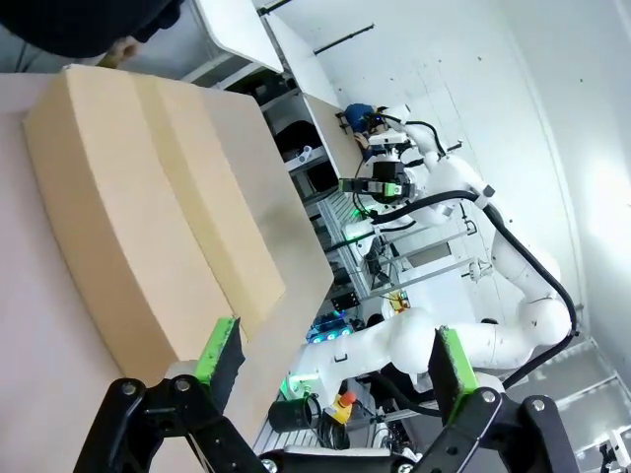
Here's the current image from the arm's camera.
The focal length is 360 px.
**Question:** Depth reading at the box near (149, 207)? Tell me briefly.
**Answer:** Roughly 33 cm from the viewpoint.

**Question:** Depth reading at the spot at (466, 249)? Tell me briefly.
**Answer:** Roughly 308 cm from the viewpoint.

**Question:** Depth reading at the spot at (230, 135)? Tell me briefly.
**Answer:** Roughly 77 cm from the viewpoint.

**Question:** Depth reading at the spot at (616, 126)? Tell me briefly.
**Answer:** Roughly 153 cm from the viewpoint.

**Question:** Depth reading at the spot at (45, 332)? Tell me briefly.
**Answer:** Roughly 27 cm from the viewpoint.

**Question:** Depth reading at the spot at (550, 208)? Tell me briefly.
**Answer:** Roughly 274 cm from the viewpoint.

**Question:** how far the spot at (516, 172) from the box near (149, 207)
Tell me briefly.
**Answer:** Somewhere around 315 cm.

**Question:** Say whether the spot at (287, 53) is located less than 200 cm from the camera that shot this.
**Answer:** Yes

